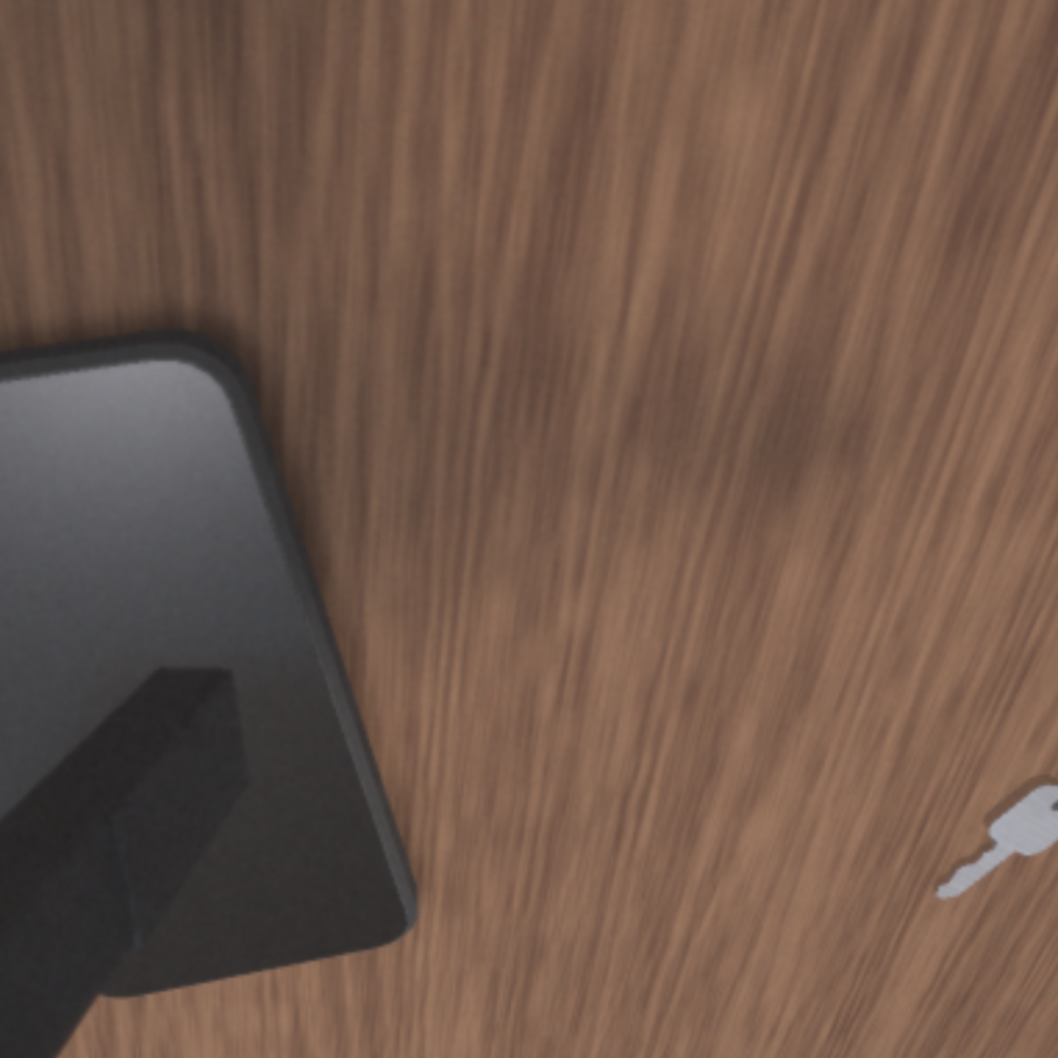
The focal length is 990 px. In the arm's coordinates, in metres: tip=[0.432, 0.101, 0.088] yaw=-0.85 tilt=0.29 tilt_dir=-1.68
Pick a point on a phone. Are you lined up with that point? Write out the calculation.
Phone: at (90, 578)
Where the gripper would land: (620, 390)
Gap right in the picture ≈ -0.087 m
Gap up in the picture ≈ -0.021 m
Picture right, in the arm's axes = (cos(yaw), sin(yaw)) = (cos(-0.85), sin(-0.85)) = (0.660, -0.751)
Picture up, in the arm's axes = (-sin(yaw), cos(yaw)) = (0.751, 0.660)
Move = gap right × picture right + gap up × picture up = -0.087 × (0.660, -0.751) + (-0.021) × (0.751, 0.660) = (-0.073, 0.051) m
Target = tip + move = (0.432, 0.101) + (-0.073, 0.051) = (0.359, 0.152) m
Length of the move = √((-0.073)² + 0.051²) = 0.089 m
Lined up (within 0.02 m)? 0.089 ≥ 0.02, so no
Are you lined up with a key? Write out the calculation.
Key: at (1017, 828)
Where the gripper would land: (620, 390)
Gap right in the picture ≈ 0.093 m
Gap up in the picture ≈ -0.127 m
Picture right, in the arm's axes = (cos(yaw), sin(yaw)) = (cos(-0.85), sin(-0.85)) = (0.660, -0.751)
Picture up, in the arm's axes = (-sin(yaw), cos(yaw)) = (0.751, 0.660)
Move = gap right × picture right + gap up × picture up = 0.093 × (0.660, -0.751) + (-0.127) × (0.751, 0.660) = (-0.034, -0.154) m
Target = tip + move = (0.432, 0.101) + (-0.034, -0.154) = (0.398, -0.053) m
Length of the move = √((-0.034)² + (-0.154)²) = 0.158 m
Lined up (within 0.02 m)? 0.158 ≥ 0.02, so no
